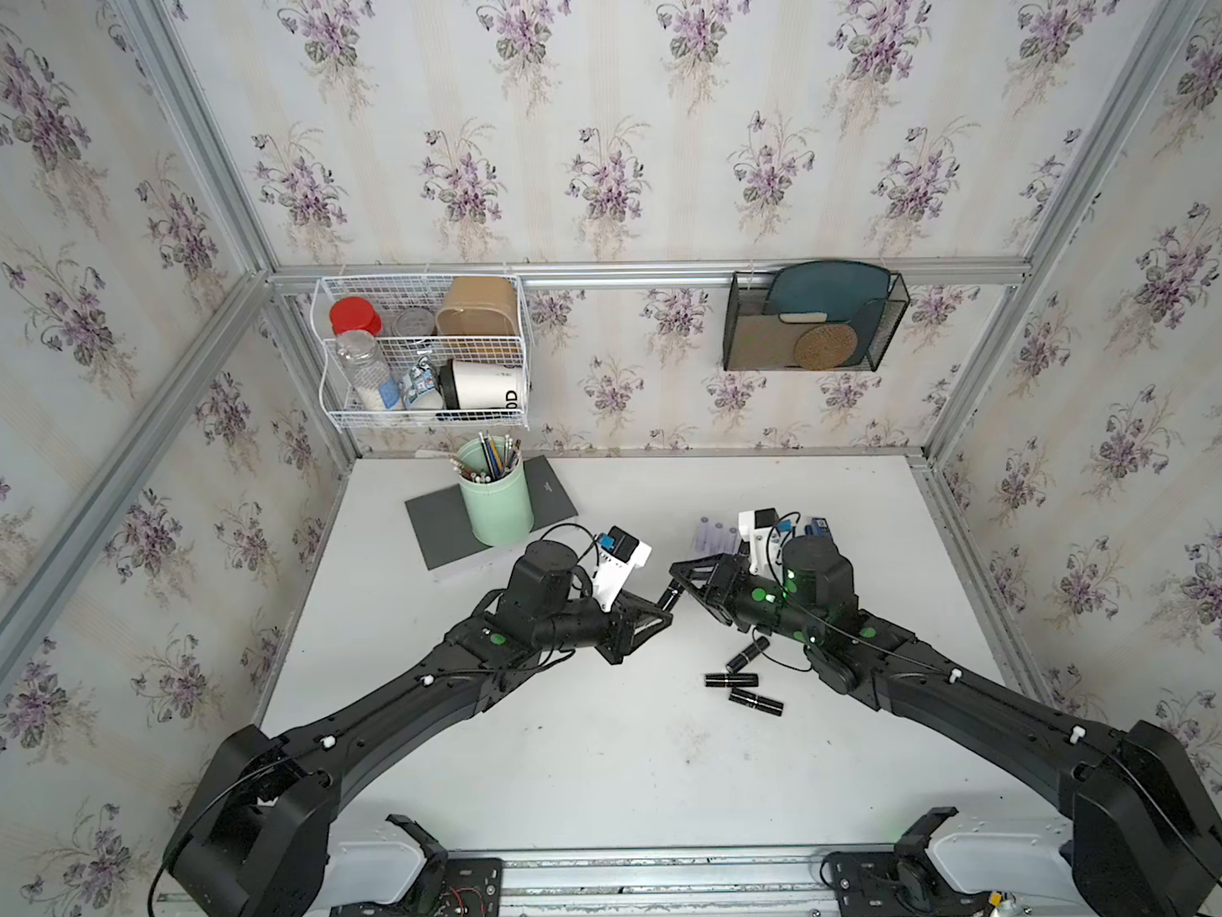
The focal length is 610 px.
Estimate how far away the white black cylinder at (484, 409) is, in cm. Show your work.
Edge pixels: (445, 410), (524, 408)
Physical size ≈ 11.9 cm
Size in pixels = √((524 − 445)² + (410 − 408)²) = 79 px
Depth = focal length × physical size / size in pixels = 610 × 11.9 / 79 = 91.9 cm
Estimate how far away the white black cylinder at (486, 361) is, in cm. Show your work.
Edge pixels: (448, 356), (524, 366)
Physical size ≈ 11.7 cm
Size in pixels = √((524 − 448)² + (366 − 356)²) = 77 px
Depth = focal length × physical size / size in pixels = 610 × 11.7 / 77 = 92.7 cm
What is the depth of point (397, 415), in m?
0.957
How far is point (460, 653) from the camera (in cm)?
58.3
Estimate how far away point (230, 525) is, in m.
0.907
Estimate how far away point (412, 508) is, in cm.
109.3
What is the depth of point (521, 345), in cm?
94.2
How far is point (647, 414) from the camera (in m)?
1.216
